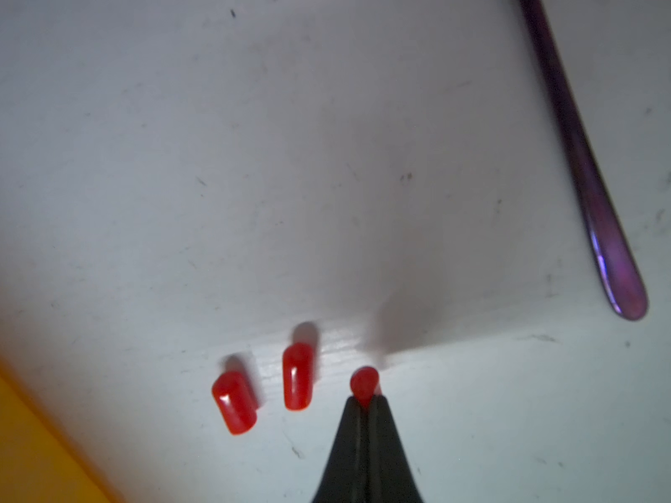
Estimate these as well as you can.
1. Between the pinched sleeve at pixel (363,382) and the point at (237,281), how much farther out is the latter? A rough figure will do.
My estimate is 0.02m.
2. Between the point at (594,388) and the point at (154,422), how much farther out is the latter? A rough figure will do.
My estimate is 0.04m.
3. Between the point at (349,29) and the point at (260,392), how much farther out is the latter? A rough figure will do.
My estimate is 0.04m.
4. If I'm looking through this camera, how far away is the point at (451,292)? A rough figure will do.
The depth is 0.10m.
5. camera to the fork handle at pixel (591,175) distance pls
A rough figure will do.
About 0.08m.
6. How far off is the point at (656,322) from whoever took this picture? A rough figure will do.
0.09m from the camera.
